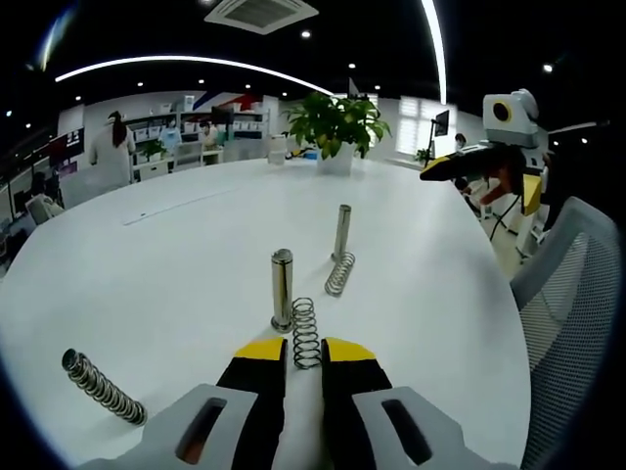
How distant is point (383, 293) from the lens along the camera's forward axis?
0.556 ft

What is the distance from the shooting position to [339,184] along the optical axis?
575 mm

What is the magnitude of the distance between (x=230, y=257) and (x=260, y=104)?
277.65 inches

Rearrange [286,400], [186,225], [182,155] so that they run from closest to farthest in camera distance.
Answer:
[286,400], [186,225], [182,155]

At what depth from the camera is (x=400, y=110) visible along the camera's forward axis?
14.427ft

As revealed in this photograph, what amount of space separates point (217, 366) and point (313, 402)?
2.34 inches

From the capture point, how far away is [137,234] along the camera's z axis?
0.238 m

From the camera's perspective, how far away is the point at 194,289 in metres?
0.157

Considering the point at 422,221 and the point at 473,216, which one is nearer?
the point at 422,221

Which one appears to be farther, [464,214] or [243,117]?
[243,117]

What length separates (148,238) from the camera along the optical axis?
0.755 feet

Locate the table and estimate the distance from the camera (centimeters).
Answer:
[440,295], 16.6 centimeters

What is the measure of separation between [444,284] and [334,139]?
2.069 feet

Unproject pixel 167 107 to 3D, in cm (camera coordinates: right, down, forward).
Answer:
(-352.7, -342.2, 343.3)

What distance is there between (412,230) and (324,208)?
15.8cm

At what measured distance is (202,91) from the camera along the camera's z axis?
406.0 centimetres

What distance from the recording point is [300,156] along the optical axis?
1331 mm

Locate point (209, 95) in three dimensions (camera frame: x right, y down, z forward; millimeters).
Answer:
(-2797, -4206, 4269)
